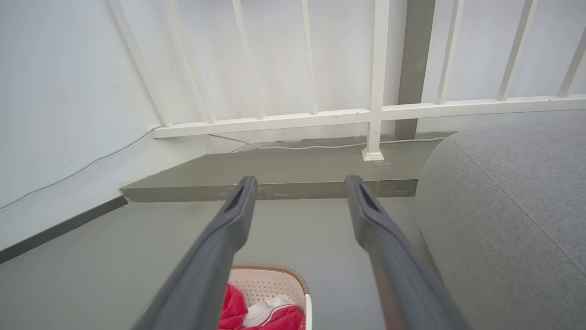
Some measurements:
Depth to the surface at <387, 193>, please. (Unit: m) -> around 0.721 m
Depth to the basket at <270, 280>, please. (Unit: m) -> around 0.440 m
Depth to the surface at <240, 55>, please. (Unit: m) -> around 0.902 m
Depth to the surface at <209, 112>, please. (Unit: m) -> around 0.805 m
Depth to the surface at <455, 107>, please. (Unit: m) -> around 0.667 m
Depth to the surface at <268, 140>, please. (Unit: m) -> around 1.055 m
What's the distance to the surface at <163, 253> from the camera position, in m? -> around 0.669 m
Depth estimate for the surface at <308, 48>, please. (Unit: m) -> around 0.651 m
